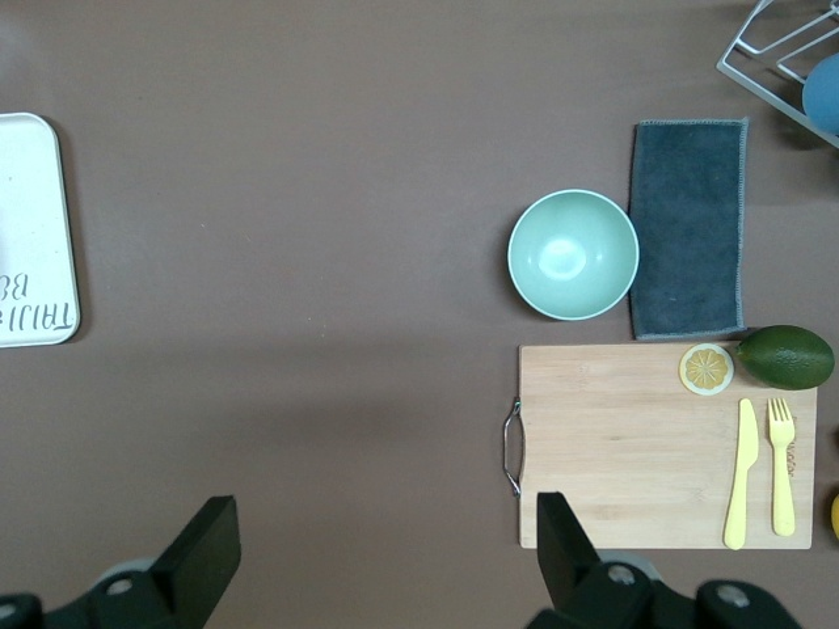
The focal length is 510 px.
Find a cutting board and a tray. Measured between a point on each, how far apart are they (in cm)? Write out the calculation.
Cutting board: pixel (631, 446), depth ≈ 57.2 cm
Tray: pixel (32, 222), depth ≈ 58.9 cm
Offset in the image plane ≈ 74.1 cm
Depth offset = 58.9 − 57.2 = 1.7 cm
Straight-line distance = √(offset in the image plane² + depth offset²) = √(74.1² + 1.7²) = 74.1 cm
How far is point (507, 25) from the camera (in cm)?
55.4
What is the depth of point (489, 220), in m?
0.57
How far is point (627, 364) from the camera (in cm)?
56.8
